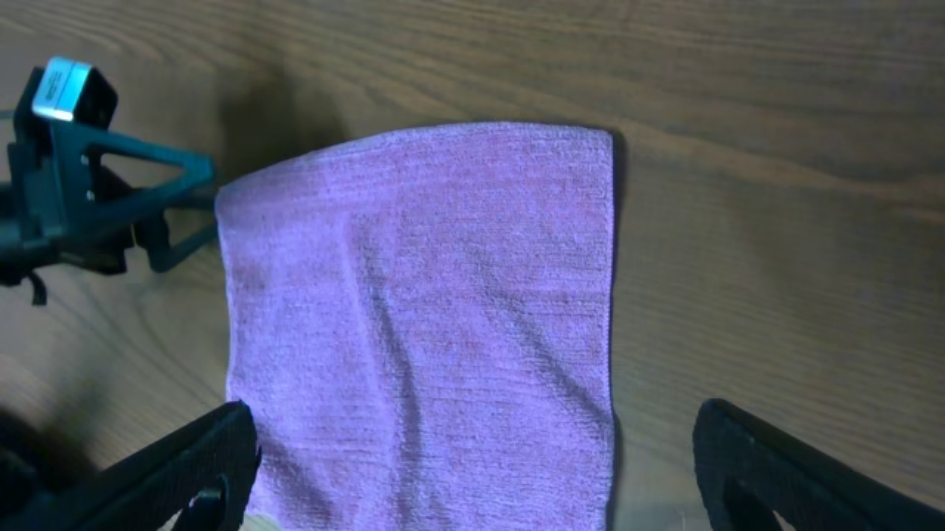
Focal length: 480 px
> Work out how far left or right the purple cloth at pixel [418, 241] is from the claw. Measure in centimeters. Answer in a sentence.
The arm's lateral step to align the jaws with the purple cloth at pixel [418, 241] is 3.7 centimeters to the left.
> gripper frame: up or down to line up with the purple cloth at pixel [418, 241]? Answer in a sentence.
In the gripper's own frame, the vertical direction toward the purple cloth at pixel [418, 241] is down.
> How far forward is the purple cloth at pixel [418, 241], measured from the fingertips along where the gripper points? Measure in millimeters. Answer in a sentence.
The fingertips would come level with the purple cloth at pixel [418, 241] after a forward move of 244 millimeters.
